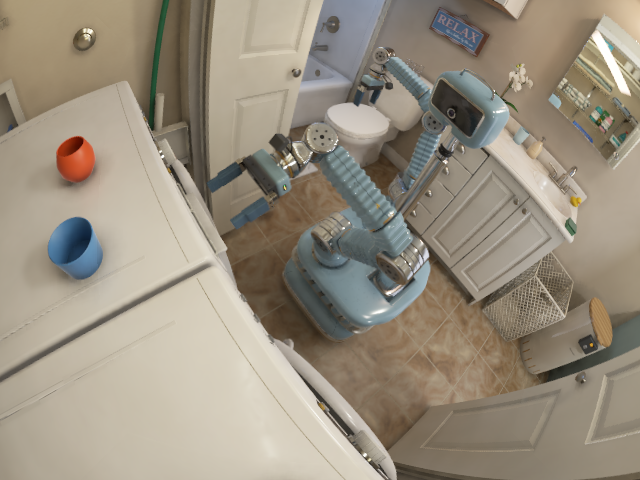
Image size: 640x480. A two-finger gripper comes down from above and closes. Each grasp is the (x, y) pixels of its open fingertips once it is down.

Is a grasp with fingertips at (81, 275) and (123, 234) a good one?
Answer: No

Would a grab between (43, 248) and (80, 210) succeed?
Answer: No

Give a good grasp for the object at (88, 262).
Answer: [[58, 271], [98, 231]]

